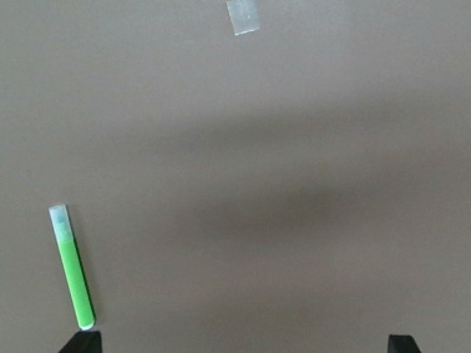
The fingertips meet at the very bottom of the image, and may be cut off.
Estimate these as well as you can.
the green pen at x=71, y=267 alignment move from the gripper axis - Left by 19.4 centimeters and down by 7.1 centimeters
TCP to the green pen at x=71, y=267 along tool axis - 30.9 centimeters
